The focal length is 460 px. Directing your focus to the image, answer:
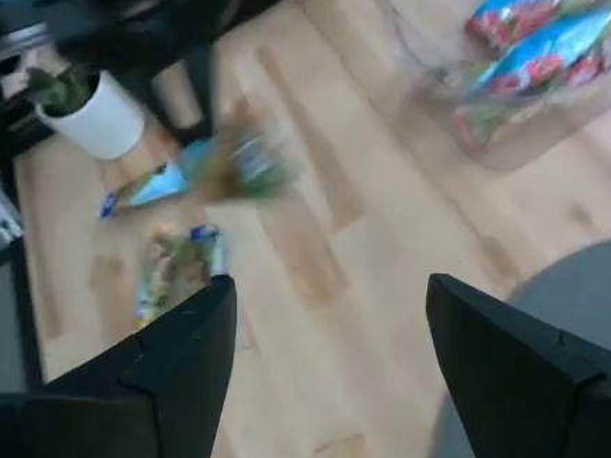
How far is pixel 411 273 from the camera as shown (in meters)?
0.35

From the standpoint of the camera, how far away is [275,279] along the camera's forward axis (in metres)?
0.38

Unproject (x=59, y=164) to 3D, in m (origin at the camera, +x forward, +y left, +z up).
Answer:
(0.500, 0.273, 0.072)

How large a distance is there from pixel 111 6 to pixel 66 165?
0.36 meters

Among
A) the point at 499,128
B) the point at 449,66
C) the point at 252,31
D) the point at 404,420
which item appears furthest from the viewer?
the point at 252,31

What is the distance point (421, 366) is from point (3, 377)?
370 millimetres

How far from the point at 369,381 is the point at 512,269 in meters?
0.13

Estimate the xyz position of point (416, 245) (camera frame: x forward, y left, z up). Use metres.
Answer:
(0.359, -0.087, -0.013)

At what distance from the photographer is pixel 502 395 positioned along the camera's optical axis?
0.247ft

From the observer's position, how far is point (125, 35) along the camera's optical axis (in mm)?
183

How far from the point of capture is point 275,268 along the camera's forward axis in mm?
383

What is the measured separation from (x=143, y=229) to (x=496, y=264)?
1.026ft

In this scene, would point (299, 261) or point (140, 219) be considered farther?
point (140, 219)

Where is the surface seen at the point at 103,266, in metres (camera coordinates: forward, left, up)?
(0.431, 0.192, -0.036)

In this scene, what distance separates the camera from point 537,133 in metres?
0.37

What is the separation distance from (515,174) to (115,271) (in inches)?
14.11

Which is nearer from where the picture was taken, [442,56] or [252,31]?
[442,56]

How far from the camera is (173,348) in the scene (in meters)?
0.07

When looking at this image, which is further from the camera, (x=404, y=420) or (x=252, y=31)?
(x=252, y=31)

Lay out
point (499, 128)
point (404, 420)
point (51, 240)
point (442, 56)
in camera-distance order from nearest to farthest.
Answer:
point (404, 420) < point (499, 128) < point (442, 56) < point (51, 240)

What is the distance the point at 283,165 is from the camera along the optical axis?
0.42m

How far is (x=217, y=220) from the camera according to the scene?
417mm

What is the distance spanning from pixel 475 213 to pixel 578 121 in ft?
0.37
